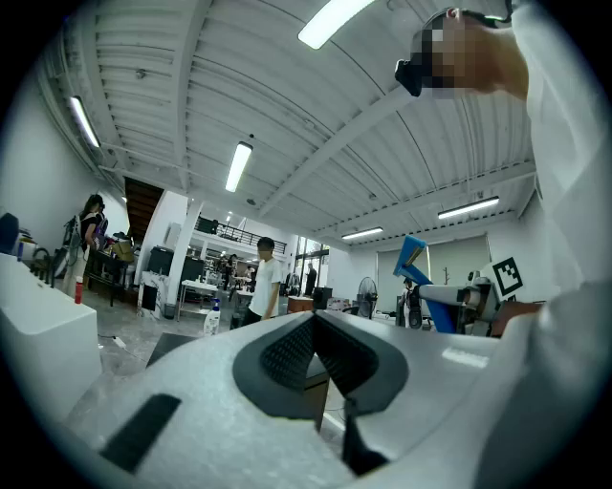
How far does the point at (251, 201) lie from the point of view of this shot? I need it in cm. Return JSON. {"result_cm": 263.0}
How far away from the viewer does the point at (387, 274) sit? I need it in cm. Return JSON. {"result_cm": 457.8}
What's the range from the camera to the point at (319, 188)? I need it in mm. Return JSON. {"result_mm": 2648}
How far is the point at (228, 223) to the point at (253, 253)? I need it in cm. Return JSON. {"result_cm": 182.3}
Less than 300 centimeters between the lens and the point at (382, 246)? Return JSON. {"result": false}
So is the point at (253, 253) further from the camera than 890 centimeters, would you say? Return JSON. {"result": false}
